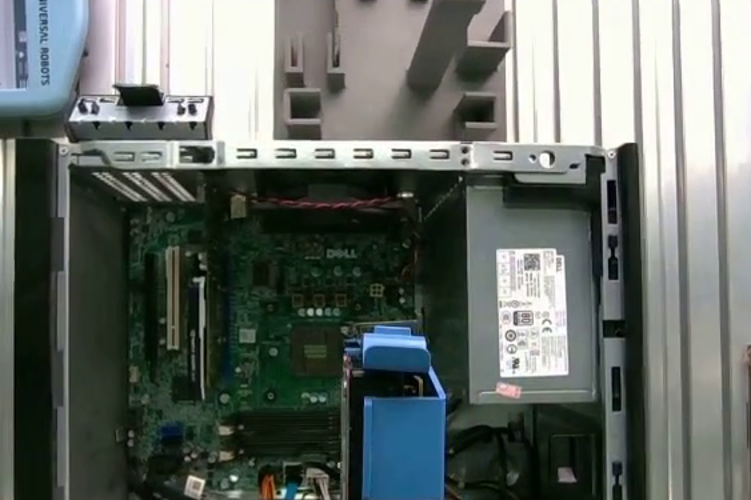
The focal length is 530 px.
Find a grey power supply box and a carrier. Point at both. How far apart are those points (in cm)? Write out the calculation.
Grey power supply box: at (530, 304), depth ≈ 32.0 cm
Carrier: at (400, 430), depth ≈ 12.8 cm
Gap across the image ≈ 10.1 cm
Depth gap = 32.0 − 12.8 = 19.2 cm
Distance = √(gap across the image² + depth gap²) = √(10.1² + 19.2²) = 21.7 cm
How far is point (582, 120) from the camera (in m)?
0.49
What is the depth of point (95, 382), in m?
0.38
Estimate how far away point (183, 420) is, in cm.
44.3
